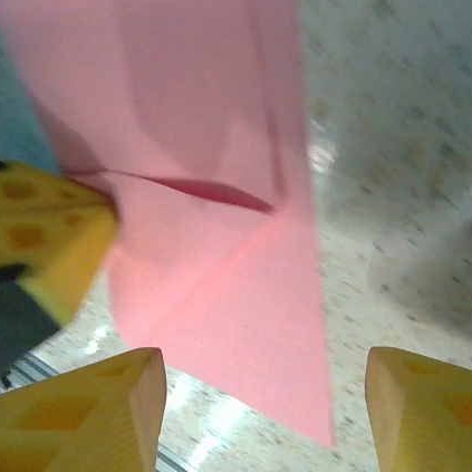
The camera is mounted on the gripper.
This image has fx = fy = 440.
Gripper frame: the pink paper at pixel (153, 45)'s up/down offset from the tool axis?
up 6.1 cm
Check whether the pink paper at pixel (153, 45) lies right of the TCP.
no
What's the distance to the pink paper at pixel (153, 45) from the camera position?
about 10.8 cm
